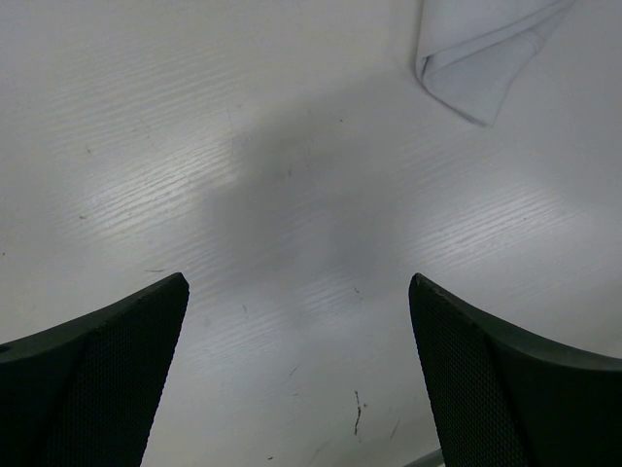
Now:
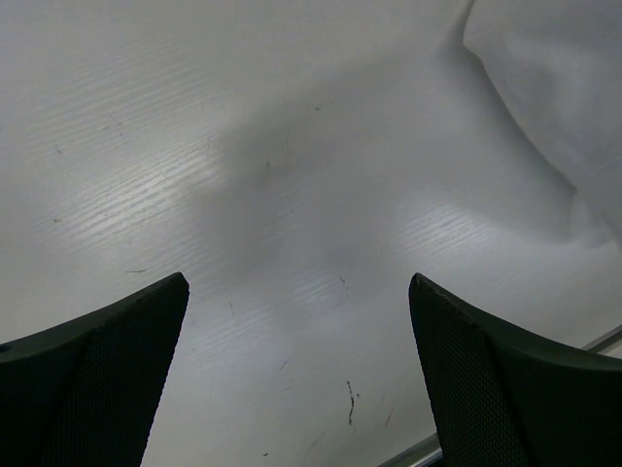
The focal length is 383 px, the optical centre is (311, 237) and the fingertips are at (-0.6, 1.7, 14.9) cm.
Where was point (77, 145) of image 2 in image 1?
[106, 145]
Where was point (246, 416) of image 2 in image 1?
[253, 420]
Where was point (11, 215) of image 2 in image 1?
[39, 210]
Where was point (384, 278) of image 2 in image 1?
[398, 290]
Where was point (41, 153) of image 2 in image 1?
[71, 151]
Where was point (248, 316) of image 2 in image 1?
[261, 321]
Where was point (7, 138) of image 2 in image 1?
[40, 136]
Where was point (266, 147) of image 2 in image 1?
[288, 155]
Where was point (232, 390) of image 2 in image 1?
[241, 393]
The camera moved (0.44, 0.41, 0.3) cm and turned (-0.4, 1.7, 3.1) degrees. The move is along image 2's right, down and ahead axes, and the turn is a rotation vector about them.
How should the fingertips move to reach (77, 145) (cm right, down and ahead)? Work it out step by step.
Match in image 1: (106, 145)
Lens distortion: small
Corrected for the turn = (106, 145) rotated by (0.4, -1.7, -3.1) degrees = (86, 152)
Shift in x = 86 − 77 = 9 px, too small to triangulate
Depth by eye ≈ 23.5 cm
Right of the camera ≈ -14.5 cm
Down from the camera ≈ -5.7 cm
Offset = (right, down, depth) − fingertips = (-14.5, -5.7, 23.5) − (-0.6, 1.7, 14.9) = (-13.9, -7.4, 8.6) cm
Between the fingers? no
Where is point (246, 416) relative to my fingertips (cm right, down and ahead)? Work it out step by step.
Match in image 1: (253, 420)
Lens distortion: small
Corrected for the turn = (253, 420) rotated by (0.4, -1.7, -3.1) degrees = (251, 421)
Shift in x = 251 − 246 = 5 px, too small to triangulate
Depth by eye ≈ 29.2 cm
Right of the camera ≈ -5.0 cm
Down from the camera ≈ 13.8 cm
Offset = (right, down, depth) − fingertips = (-5.0, 13.8, 29.2) − (-0.6, 1.7, 14.9) = (-4.4, 12.1, 14.3) cm
Between the fingers? no
